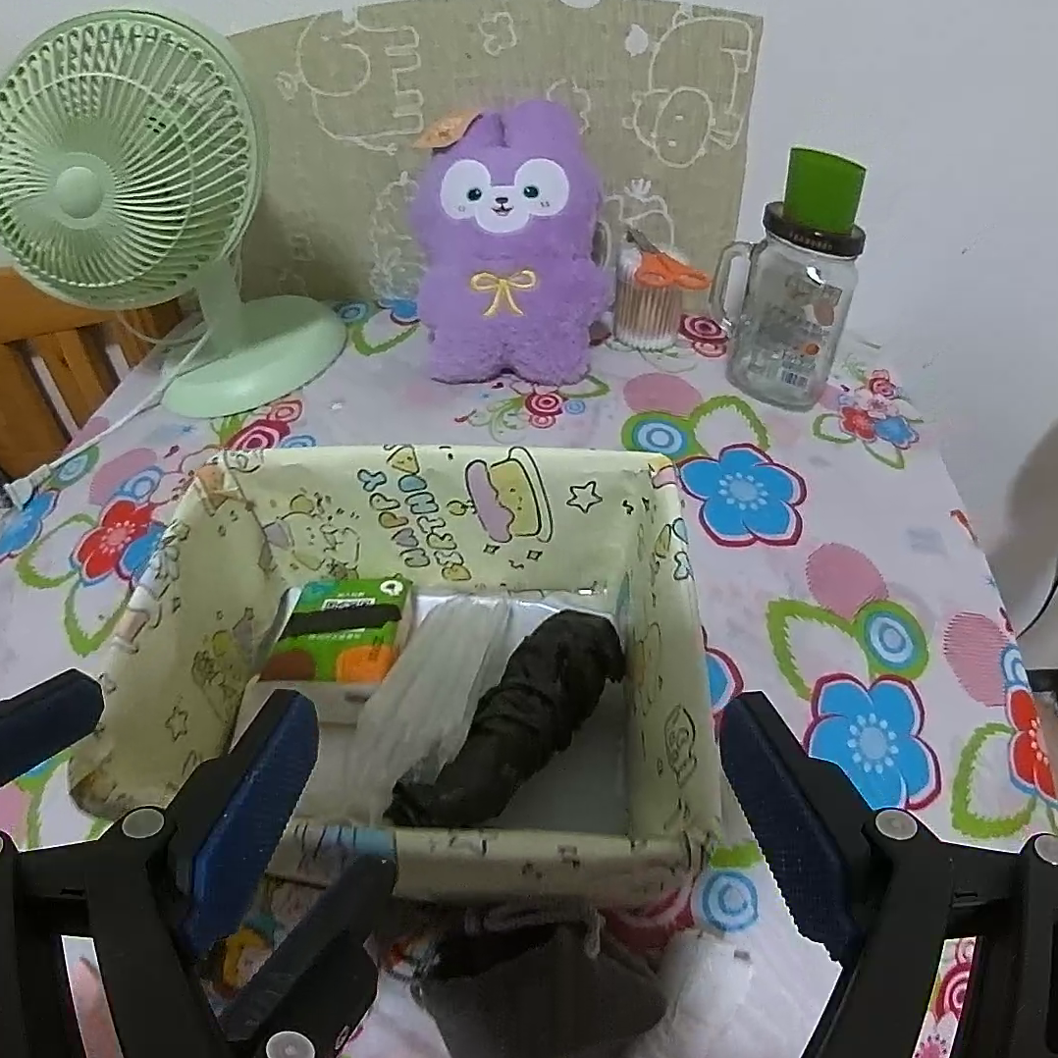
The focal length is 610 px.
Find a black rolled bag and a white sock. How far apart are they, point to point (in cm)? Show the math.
Black rolled bag: at (533, 712), depth ≈ 20.8 cm
White sock: at (685, 1016), depth ≈ 17.1 cm
Difference across the image ≈ 13.4 cm
Depth difference = 20.8 - 17.1 = 3.7 cm
Total distance = √(difference across the image² + depth difference²) = √(13.4² + 3.7²) = 13.9 cm
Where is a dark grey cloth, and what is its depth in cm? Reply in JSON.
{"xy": [523, 996], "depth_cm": 14.1}
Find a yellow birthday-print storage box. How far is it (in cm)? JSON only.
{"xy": [425, 496], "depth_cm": 24.7}
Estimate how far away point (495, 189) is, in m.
0.37
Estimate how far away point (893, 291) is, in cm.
45.2
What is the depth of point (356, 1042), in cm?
16.6
